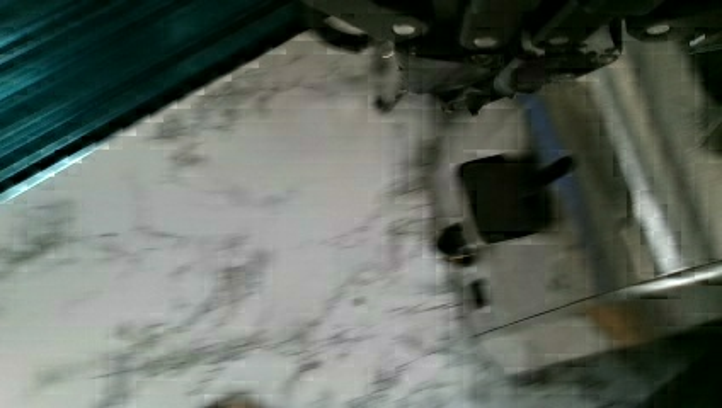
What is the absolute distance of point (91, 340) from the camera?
32.6 centimetres

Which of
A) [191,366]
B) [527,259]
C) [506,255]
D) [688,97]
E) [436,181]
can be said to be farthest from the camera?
[436,181]

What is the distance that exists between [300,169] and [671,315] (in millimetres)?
254

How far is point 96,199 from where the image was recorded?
357mm

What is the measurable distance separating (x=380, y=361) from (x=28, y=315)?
0.22 meters

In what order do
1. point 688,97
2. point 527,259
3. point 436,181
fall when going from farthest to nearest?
point 436,181, point 527,259, point 688,97

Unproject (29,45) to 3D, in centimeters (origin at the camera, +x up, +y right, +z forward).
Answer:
(11.4, -25.2, 39.1)

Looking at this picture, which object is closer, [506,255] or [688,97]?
[688,97]

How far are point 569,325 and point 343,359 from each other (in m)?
0.16

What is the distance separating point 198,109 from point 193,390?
194 millimetres

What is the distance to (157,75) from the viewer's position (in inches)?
15.44

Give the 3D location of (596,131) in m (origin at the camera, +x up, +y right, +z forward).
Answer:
(0.026, 0.090, 0.208)

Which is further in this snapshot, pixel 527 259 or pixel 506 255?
pixel 506 255

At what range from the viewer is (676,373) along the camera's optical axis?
362 mm

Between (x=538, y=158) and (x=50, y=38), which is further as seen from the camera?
(x=50, y=38)

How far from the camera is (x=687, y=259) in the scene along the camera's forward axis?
190 mm

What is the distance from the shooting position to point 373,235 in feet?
1.21

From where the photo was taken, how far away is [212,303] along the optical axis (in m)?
0.34

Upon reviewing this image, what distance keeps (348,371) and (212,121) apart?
20.1cm

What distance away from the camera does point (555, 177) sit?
0.22 metres

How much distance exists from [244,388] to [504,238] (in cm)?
19.6

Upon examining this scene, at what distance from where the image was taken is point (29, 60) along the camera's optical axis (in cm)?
38.7

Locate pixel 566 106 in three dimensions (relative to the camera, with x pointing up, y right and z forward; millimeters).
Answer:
(38, 81, 218)
